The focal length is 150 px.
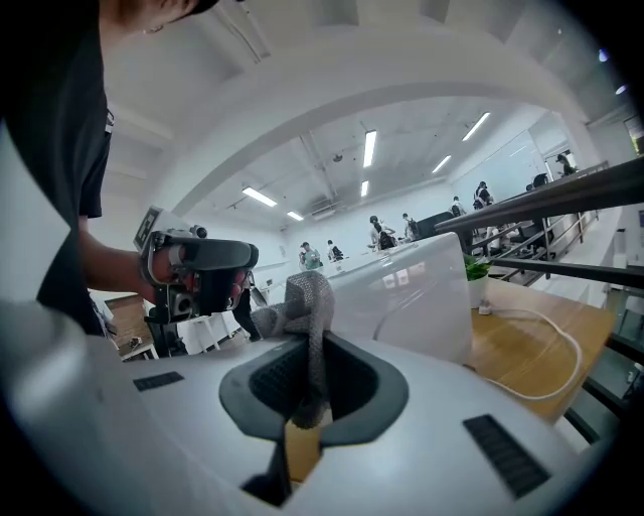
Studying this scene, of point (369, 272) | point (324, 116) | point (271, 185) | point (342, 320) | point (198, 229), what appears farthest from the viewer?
point (271, 185)

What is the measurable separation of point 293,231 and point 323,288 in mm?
6113

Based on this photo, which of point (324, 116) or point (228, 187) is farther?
point (228, 187)

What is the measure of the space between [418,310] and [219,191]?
158.21 inches

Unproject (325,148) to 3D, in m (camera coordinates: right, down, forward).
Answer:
(0.085, -2.559, 3.170)

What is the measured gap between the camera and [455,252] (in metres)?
0.20

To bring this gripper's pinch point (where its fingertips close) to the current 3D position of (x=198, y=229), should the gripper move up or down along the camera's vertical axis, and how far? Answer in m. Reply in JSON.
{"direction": "up", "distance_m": 0.093}

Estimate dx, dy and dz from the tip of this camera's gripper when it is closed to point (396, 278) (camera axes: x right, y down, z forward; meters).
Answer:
(0.084, -0.030, 0.040)

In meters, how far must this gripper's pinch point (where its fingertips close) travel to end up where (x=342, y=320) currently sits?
0.03

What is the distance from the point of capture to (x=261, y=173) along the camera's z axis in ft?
10.21

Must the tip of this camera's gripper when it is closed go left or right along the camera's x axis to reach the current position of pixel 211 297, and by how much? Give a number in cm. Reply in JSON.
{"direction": "left", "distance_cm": 13.8}

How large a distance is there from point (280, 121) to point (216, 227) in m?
3.41

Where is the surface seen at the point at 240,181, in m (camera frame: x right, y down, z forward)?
(-1.850, -1.705, 3.037)

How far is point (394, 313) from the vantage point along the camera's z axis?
0.14 metres

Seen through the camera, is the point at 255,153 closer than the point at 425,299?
No

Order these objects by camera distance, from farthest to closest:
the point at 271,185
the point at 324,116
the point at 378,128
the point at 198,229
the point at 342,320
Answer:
the point at 271,185, the point at 378,128, the point at 324,116, the point at 198,229, the point at 342,320

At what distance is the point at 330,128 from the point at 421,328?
144.76 inches

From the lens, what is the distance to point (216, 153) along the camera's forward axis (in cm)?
112.1

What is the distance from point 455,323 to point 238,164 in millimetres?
1787

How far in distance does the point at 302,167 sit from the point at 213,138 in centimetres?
267.2

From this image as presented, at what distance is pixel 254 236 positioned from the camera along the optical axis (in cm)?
474.3

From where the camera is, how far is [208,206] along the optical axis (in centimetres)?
312.1

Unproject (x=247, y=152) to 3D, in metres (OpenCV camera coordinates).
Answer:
(-0.683, -0.947, 1.147)

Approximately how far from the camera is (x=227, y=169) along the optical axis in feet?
4.10

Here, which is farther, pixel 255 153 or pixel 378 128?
pixel 378 128

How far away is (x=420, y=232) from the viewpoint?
1.17 m

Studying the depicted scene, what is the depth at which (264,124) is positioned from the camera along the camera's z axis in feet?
3.27
